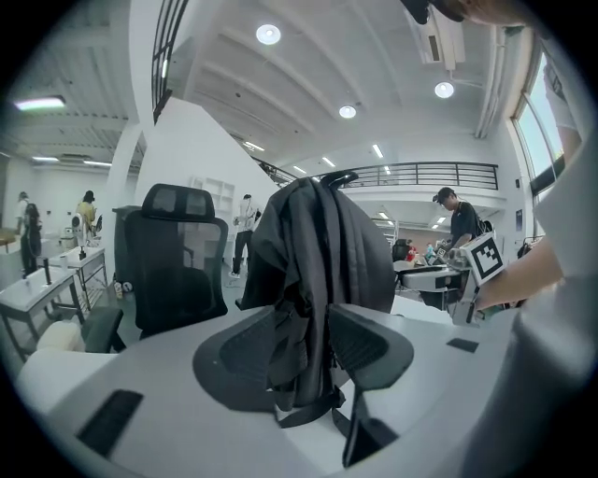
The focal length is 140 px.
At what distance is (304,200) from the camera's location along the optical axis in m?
0.200

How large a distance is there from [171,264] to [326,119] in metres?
7.062

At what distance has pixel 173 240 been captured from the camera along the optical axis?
1.760ft

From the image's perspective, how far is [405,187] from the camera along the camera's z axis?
10.774ft

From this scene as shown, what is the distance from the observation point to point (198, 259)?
616 millimetres

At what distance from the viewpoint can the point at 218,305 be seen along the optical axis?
2.152ft

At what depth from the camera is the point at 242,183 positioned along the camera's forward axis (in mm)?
3248

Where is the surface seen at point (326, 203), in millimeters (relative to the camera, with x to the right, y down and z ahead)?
(40, -54, 206)

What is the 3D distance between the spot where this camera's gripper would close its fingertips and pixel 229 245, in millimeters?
3378

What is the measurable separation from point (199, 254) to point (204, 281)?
141 mm

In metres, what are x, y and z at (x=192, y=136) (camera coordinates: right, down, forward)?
(-2.254, -2.134, 2.126)

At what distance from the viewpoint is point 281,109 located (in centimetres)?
459.3

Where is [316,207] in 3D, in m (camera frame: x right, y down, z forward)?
(0.024, -0.046, 0.206)

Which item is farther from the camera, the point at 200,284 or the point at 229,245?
the point at 229,245

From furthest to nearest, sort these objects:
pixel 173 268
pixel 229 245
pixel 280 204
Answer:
pixel 229 245, pixel 173 268, pixel 280 204

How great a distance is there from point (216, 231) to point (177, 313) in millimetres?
477

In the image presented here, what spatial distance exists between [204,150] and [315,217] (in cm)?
356.5

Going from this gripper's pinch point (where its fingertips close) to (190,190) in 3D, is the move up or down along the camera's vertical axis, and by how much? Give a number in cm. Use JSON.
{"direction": "up", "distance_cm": 29.2}

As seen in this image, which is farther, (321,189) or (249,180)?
(249,180)

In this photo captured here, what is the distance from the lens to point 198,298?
0.598 m

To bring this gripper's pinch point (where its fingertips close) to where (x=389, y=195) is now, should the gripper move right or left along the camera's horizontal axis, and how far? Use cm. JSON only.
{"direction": "right", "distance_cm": 265.4}

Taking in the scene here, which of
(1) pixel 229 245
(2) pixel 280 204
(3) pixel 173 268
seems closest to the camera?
(2) pixel 280 204

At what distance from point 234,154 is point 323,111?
4.379 metres

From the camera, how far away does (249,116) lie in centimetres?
479.9

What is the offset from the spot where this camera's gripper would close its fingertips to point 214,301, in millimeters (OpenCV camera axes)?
(-462, 279, 536)

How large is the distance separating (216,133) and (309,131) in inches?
186.29
